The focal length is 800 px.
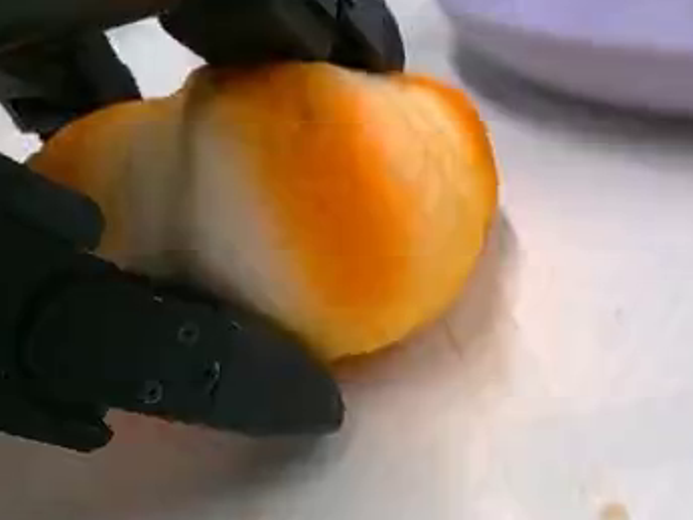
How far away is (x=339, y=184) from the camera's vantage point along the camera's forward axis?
0.123m

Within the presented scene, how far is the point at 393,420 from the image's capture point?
147 mm

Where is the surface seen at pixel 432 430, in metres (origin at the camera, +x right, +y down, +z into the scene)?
(0.014, 0.029, 0.143)

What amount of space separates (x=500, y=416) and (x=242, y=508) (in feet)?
0.154

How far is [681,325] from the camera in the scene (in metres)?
0.155

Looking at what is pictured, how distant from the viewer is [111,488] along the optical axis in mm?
143

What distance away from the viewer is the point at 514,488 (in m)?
0.131

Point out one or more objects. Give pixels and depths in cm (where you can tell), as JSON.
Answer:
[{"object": "plate", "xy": [681, 5]}, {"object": "bread", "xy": [299, 196], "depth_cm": 12.3}]

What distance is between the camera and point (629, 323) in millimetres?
158

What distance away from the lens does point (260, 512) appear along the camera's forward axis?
0.440 feet

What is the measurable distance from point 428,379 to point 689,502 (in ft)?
0.154

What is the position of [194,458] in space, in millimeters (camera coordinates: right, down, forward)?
(-28, 36, 146)

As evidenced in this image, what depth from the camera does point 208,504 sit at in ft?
0.449
